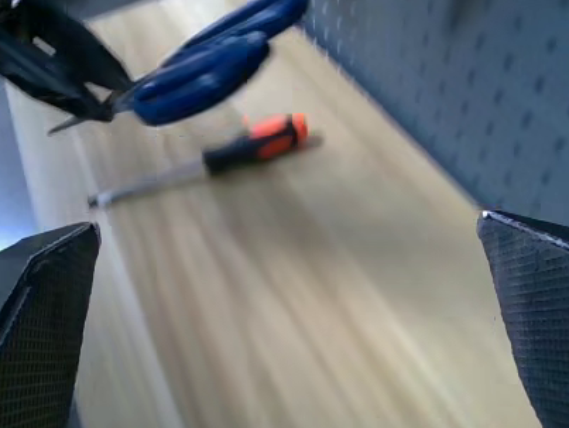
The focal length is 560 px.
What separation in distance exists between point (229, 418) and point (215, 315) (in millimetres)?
67

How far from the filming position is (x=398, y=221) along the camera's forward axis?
38.9 centimetres

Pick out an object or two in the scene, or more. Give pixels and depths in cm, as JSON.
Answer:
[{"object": "scissors", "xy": [209, 71], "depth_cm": 24.7}]

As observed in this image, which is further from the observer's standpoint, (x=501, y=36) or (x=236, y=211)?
(x=236, y=211)

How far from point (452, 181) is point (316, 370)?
0.177 metres

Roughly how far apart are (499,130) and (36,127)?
1.255 feet

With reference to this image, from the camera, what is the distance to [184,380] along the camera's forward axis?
32.1 cm

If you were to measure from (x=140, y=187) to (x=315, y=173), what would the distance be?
0.135 m

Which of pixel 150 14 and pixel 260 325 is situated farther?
pixel 150 14

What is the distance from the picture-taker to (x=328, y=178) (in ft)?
1.378

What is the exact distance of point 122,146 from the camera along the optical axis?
46.0 centimetres

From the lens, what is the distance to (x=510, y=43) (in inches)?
12.84

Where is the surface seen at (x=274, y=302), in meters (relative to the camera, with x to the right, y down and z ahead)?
(-0.007, 0.056, 0.353)

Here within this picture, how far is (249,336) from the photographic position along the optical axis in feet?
1.110

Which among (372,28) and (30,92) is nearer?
(30,92)

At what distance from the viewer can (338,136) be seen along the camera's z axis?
0.450 metres

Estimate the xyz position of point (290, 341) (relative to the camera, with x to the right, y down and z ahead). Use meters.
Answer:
(0.003, 0.076, 0.334)

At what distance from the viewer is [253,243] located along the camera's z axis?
0.385 metres
